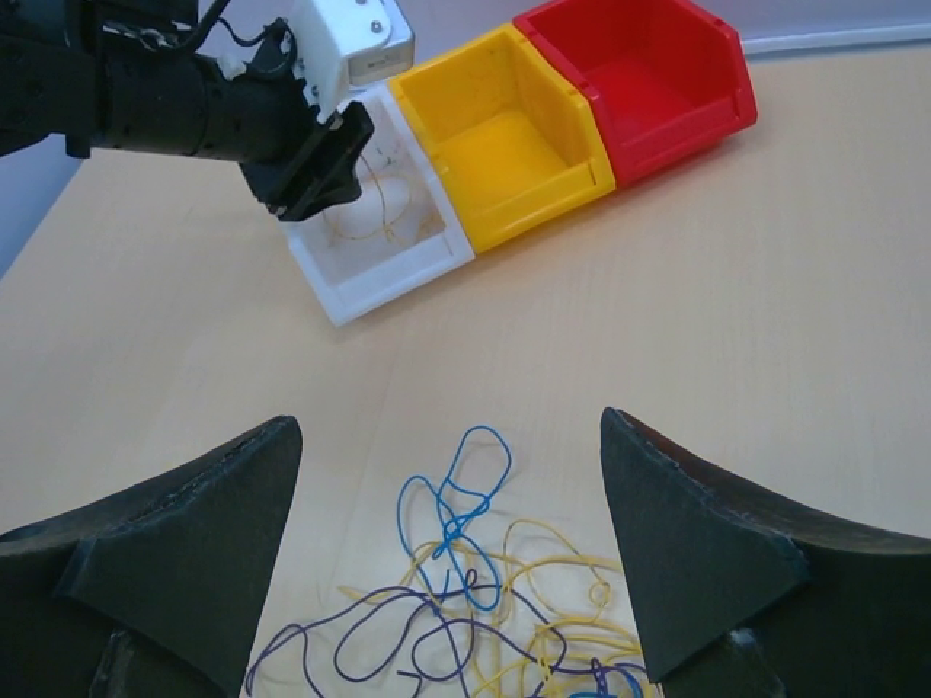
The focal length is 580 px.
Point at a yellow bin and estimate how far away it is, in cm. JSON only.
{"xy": [505, 131], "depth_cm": 53.4}
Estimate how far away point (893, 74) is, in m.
0.460
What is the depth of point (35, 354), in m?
0.553
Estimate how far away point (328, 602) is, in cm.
36.2
